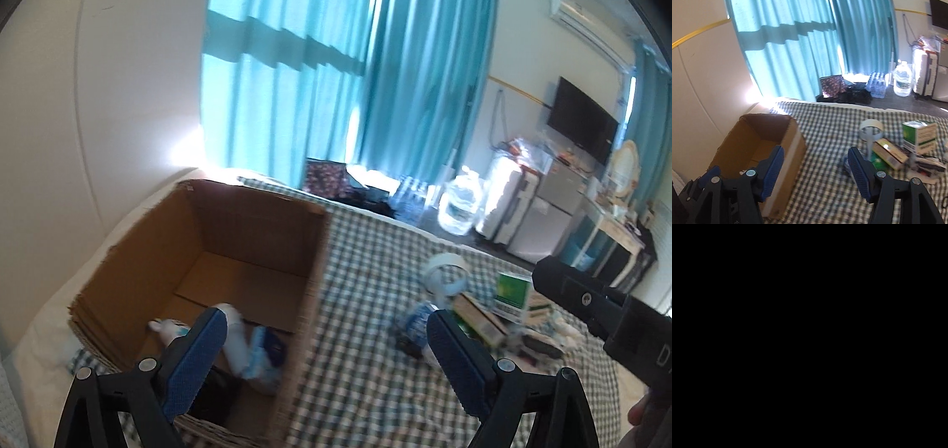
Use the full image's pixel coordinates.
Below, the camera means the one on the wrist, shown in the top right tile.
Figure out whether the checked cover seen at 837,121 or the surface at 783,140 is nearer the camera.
surface at 783,140
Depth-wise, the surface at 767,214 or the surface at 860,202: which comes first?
surface at 767,214
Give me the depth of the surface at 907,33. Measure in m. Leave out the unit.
1.117
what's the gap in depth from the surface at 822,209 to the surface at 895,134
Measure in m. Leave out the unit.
0.096
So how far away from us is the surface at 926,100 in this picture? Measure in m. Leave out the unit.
1.169
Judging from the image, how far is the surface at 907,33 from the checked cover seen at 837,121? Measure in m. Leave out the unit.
1.754
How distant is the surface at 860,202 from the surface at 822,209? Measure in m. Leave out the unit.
0.098
